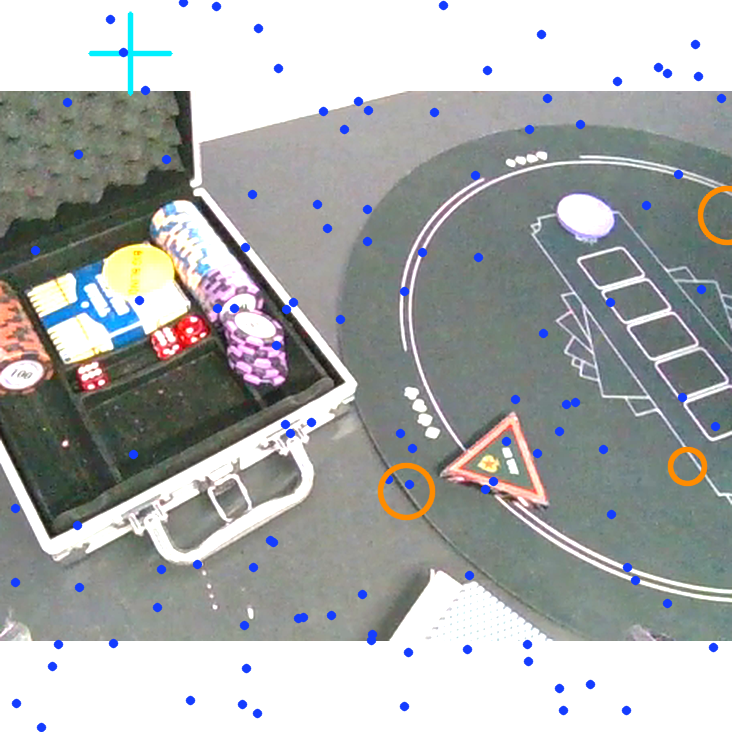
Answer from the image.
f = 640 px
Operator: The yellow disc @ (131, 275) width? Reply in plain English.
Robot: 4.6 cm, roughly.
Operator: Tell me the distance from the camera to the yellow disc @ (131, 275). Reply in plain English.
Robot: Somewhere near 43.3 cm.
